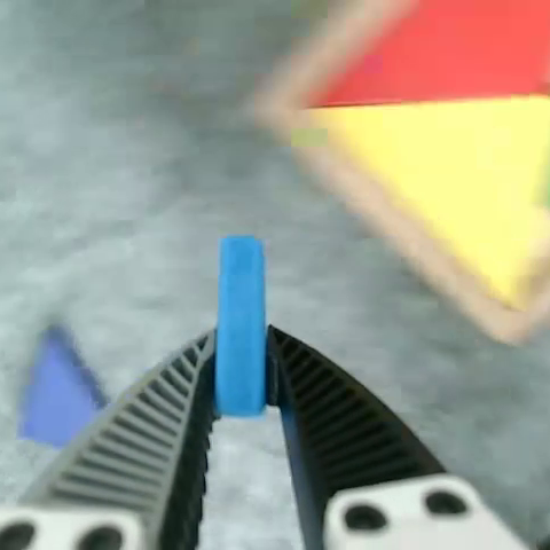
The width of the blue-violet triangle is 1.2 inches.
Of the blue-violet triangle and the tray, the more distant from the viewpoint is the blue-violet triangle.
